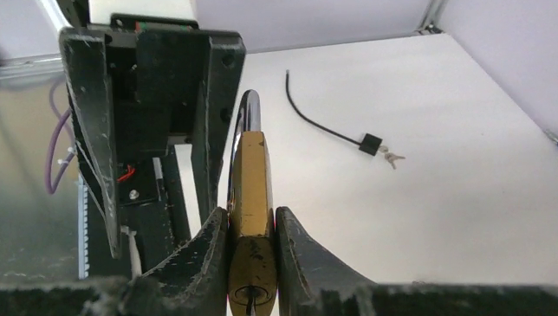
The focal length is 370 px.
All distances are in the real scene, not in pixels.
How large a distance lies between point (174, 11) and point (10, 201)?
0.50 m

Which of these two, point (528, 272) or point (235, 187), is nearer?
point (235, 187)

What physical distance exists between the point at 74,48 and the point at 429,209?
1.865ft

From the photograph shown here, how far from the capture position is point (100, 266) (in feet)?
1.59

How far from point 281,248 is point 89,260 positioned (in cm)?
48.2

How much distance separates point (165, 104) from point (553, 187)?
0.70 meters

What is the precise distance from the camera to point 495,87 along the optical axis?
32.88 inches

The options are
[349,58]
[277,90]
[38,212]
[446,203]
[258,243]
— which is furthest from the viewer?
[349,58]

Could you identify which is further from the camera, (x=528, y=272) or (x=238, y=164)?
(x=528, y=272)

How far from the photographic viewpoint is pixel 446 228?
0.59 metres

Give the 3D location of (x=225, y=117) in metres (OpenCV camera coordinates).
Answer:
(-0.033, -0.025, 0.227)

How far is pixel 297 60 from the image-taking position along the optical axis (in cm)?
81.9

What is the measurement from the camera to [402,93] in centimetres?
78.9

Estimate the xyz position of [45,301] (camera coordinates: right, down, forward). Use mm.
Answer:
(-21, 13, 32)

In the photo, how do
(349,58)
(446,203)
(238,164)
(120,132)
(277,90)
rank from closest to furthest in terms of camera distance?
1. (238,164)
2. (120,132)
3. (446,203)
4. (277,90)
5. (349,58)

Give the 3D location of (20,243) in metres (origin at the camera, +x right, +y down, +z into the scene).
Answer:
(-0.361, 0.120, 0.490)

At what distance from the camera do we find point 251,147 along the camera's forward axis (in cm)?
14.6

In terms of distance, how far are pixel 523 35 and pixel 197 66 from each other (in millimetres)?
795

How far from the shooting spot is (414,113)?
0.75 meters

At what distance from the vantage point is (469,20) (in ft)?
2.93

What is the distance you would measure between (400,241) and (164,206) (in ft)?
1.18

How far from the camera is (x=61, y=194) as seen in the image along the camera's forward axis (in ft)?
1.80

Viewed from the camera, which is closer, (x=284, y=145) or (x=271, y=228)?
(x=271, y=228)
